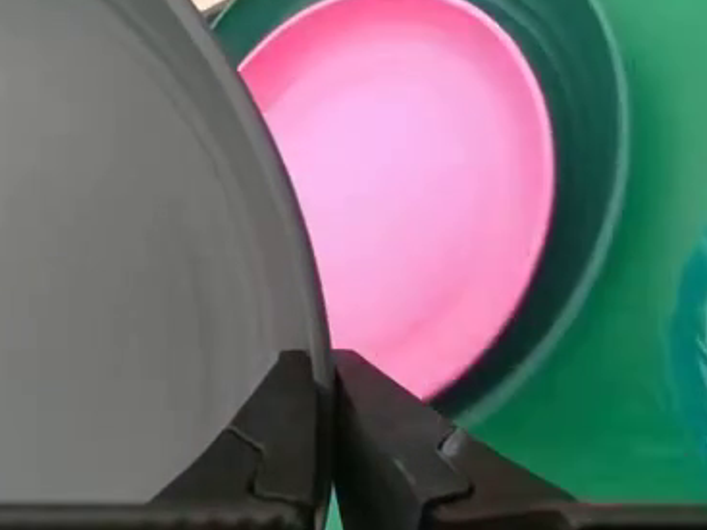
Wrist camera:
<question>Can you tell how far the spot at (318, 197) is from the camera? Answer in a sentence.</question>
<answer>It's about 29.8 centimetres away.</answer>
<question>Give me the difference in range between the spot at (526, 394) and the spot at (218, 469), the first being farther. Answer in a sentence.</question>
<answer>I'd say 18.7 centimetres.</answer>
<question>How far away from the viewer does the dark green plate at (594, 91) sit? Tell me briefly.</question>
<answer>About 23.3 centimetres from the camera.</answer>
<question>Which of these is closer to the viewer: the spot at (120, 473) or the spot at (486, 203)? Answer in a sentence.</question>
<answer>The spot at (120, 473) is closer.</answer>
<question>Which is nearest the camera out of the spot at (453, 106) and the spot at (93, 434)? Answer in a sentence.</question>
<answer>The spot at (93, 434) is the nearer one.</answer>
<question>how far the dark green plate at (594, 91) from the spot at (453, 106)
Answer in a sentence.</question>
<answer>That's roughly 5.4 centimetres.</answer>
<question>Let me check the distance from the spot at (486, 203) to the spot at (318, 197). Answer in a sentence.</question>
<answer>I get 8.3 centimetres.</answer>
